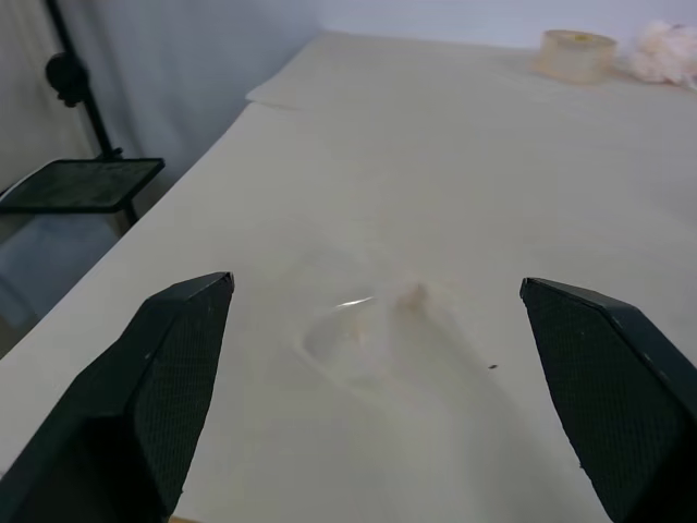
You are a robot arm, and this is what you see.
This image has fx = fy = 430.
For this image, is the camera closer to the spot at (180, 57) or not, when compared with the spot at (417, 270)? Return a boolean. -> false
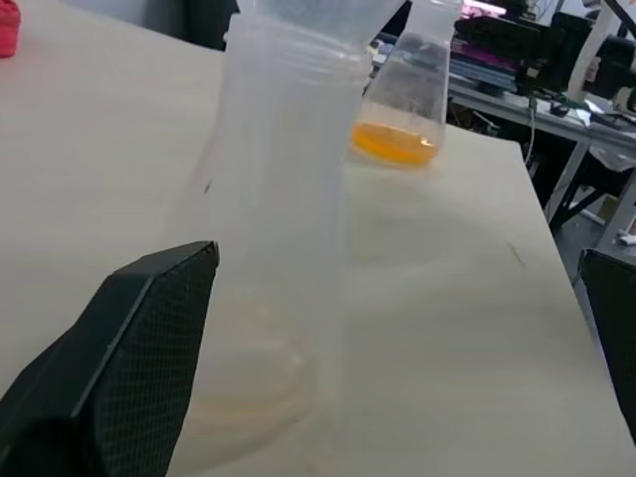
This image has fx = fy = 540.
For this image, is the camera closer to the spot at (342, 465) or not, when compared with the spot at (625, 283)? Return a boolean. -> false
